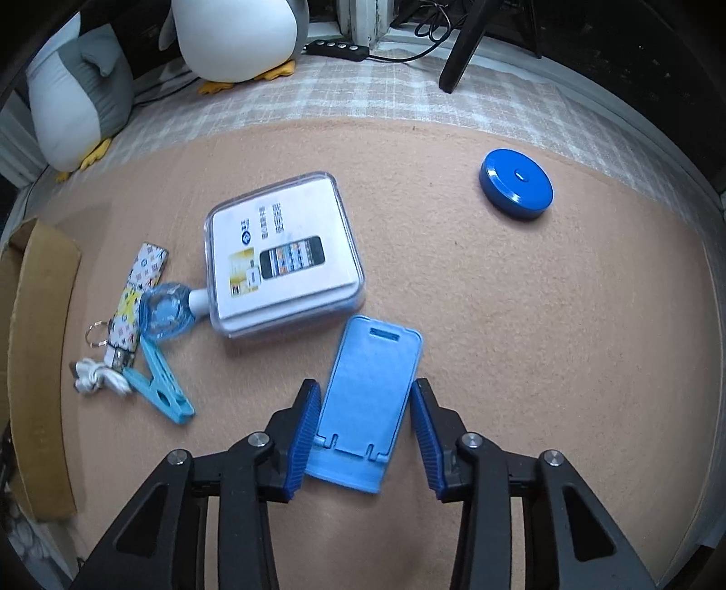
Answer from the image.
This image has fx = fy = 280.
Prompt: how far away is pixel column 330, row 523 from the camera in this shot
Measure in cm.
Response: ~11.2 cm

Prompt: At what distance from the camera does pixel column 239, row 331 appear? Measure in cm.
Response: ~11.1 cm

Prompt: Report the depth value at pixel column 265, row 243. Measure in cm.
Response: ~11.6 cm

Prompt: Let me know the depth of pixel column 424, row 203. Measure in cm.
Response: ~14.7 cm

